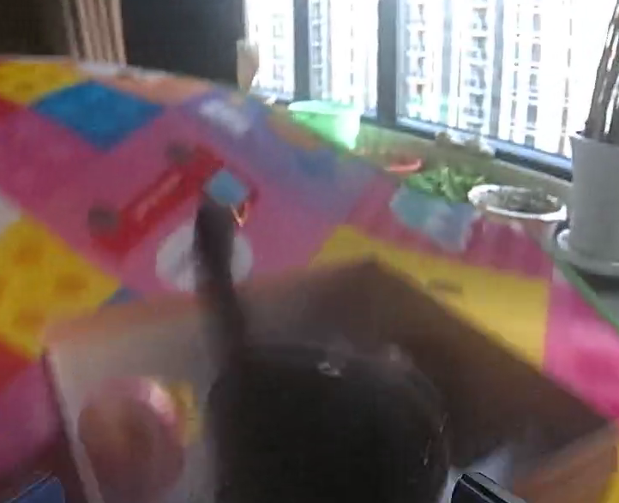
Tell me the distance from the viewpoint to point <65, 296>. Looks like 17.0 in.
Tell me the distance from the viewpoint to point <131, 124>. Looks like 22.4 in.
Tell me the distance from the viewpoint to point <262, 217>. Looks like 22.1 in.
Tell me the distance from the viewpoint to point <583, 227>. Looks like 71.8 in.
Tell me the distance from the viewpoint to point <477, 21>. Looks like 104.8 in.
